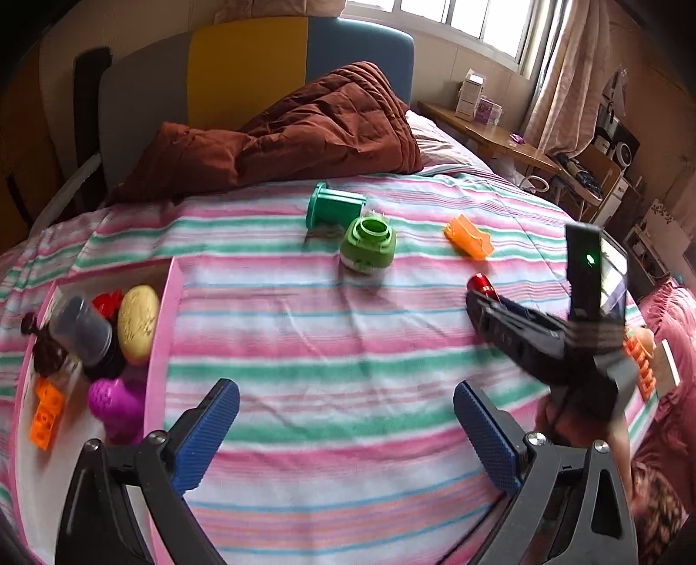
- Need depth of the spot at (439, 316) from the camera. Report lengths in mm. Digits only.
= 241
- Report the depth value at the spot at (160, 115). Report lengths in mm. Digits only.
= 536
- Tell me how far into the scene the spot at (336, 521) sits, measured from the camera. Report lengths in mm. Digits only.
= 125
